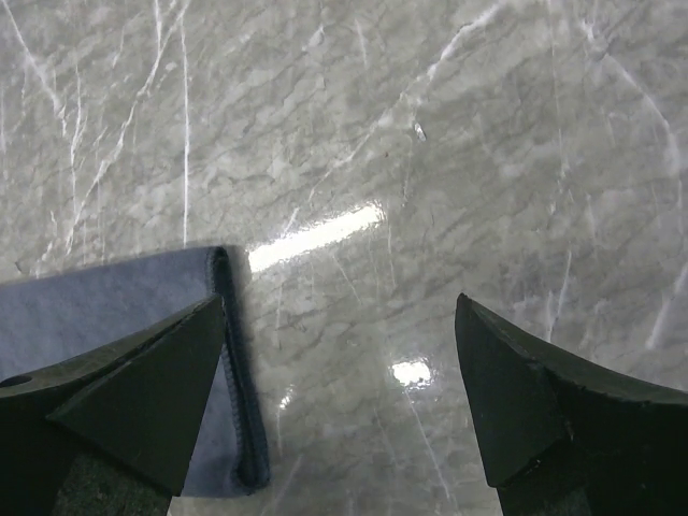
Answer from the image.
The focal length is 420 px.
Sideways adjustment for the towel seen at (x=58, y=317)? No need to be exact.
left by 215mm
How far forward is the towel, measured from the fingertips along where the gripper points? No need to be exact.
82mm
